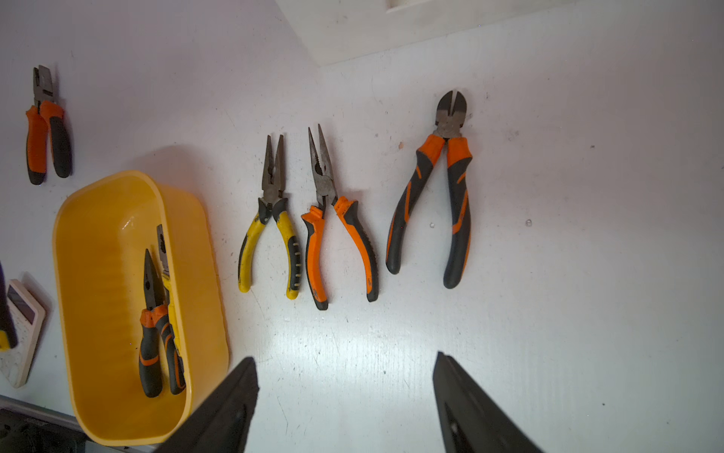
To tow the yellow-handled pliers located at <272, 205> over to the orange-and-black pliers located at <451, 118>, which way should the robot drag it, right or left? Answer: right
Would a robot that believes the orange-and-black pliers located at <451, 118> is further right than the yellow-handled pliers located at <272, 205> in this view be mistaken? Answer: no
